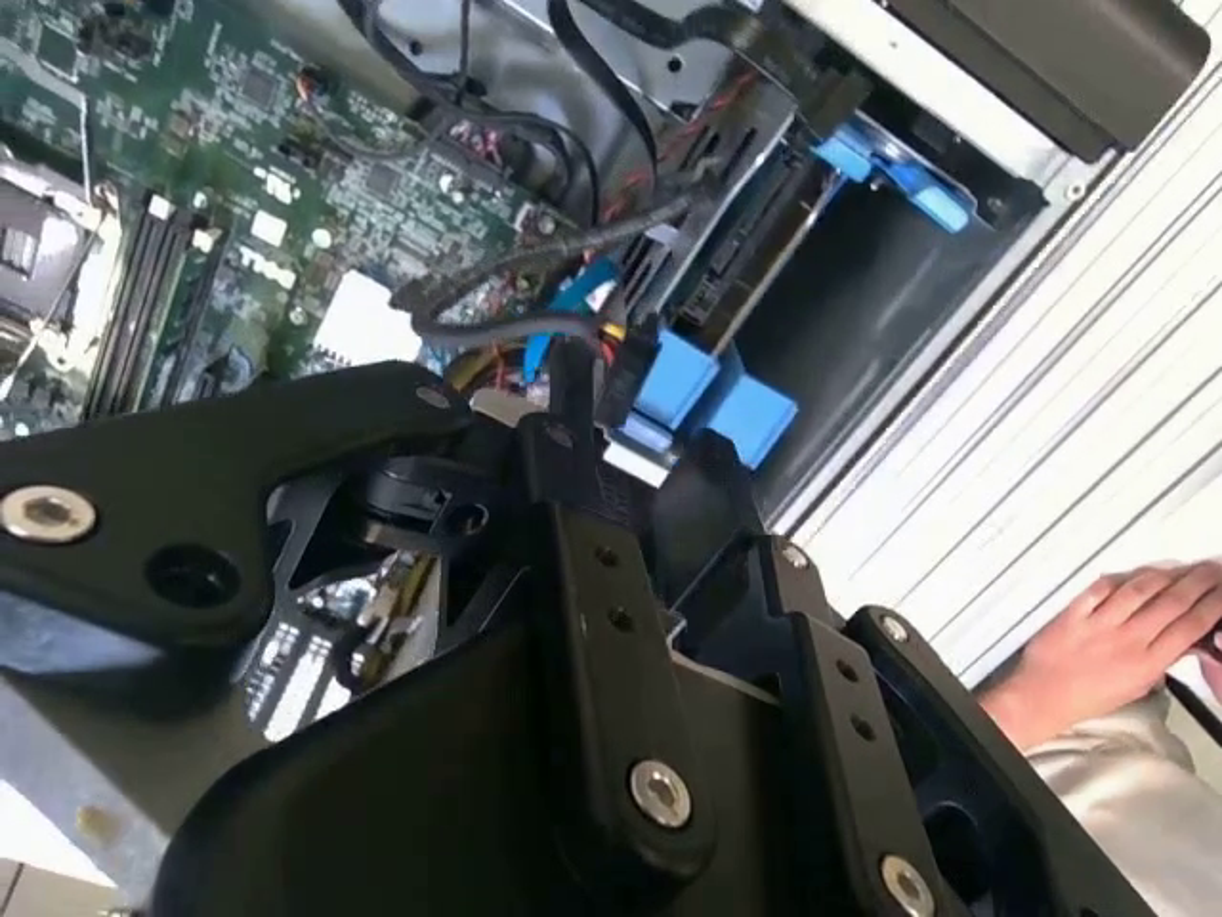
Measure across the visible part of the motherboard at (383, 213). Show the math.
Physical size ≈ 20.8 cm
Endpoints: (94, 213), (554, 213)
Apparent size = 554 - 94 = 460 px
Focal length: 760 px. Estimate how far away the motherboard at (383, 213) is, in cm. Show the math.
Distance from the camera = focal length · physical size / apparent size = 760 · 20.8 / 460 = 34.4 cm
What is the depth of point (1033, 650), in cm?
64.0
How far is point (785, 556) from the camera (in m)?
0.120
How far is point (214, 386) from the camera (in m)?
0.376
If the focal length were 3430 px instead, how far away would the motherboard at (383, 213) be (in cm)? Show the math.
Distance from the camera = focal length · physical size / apparent size = 3430 · 20.8 / 460 = 155.1 cm
